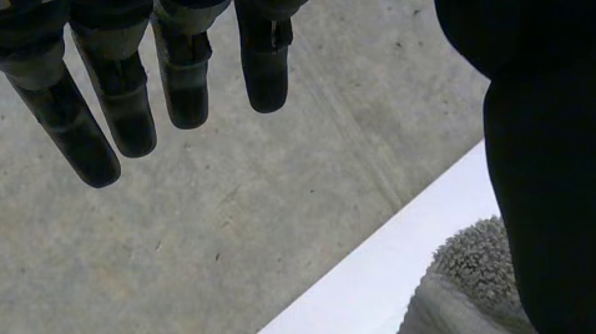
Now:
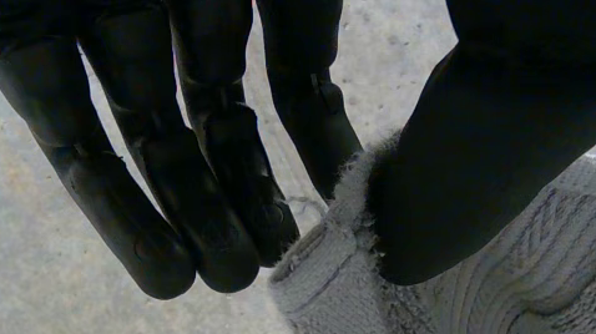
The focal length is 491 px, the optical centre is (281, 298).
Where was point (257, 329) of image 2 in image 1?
[228, 183]
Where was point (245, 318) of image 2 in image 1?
[212, 171]
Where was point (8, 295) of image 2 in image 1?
out of view
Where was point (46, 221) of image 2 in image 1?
out of view
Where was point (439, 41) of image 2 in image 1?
out of view
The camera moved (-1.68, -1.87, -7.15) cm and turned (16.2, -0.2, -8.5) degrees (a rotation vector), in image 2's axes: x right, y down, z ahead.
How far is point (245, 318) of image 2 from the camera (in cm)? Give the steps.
In image 1: (212, 171)
Lens distortion: small
Corrected for the turn = (212, 171) rotated by (-16.2, 0.2, 8.5) degrees = (225, 304)
Shift in x = 225 − 245 = -20 px
Pixels from centre = 225 − 281 = -56 px
Depth = (focal length × move right − pixels from centre × move ahead) / shift = (491 × (-1.68) − (-56) × (-7.15)) / (-20) = (-824.88 − 400.4) / (-20) = -1225.28 / (-20) = 61.3 cm
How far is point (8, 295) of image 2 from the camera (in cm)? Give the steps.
In image 1: out of view, so can't triangulate
Depth ≈ 54.2 cm
